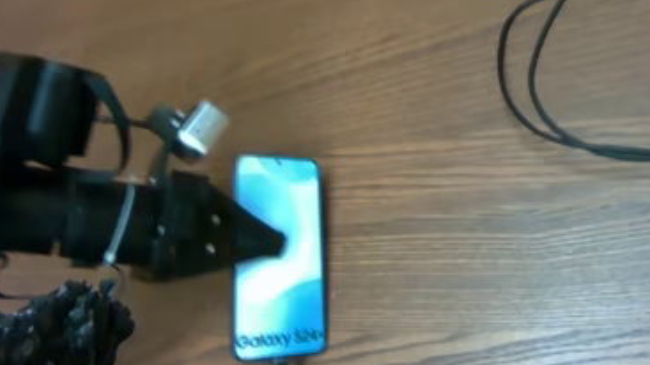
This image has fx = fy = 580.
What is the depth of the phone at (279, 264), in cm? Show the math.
Real size ≈ 16.3 cm
Endpoints: (279, 156), (279, 357)
Apparent size = 357 - 156 = 201 px
Depth = focal length × real size / apparent size = 580 × 16.3 / 201 = 47.0 cm
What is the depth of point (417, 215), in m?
0.49
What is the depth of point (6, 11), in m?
0.85
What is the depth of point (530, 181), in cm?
46.7
